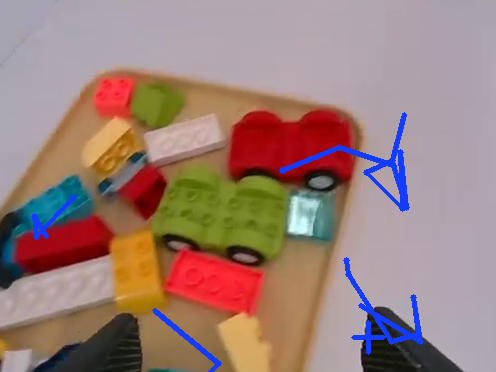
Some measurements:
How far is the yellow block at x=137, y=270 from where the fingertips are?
roughly 9 inches
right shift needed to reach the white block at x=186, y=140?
No
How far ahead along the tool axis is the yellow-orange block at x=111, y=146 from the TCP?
About 10 inches.
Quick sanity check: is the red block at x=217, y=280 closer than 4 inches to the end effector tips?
No
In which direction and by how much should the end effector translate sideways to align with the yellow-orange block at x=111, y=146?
Around 4 inches to the left.
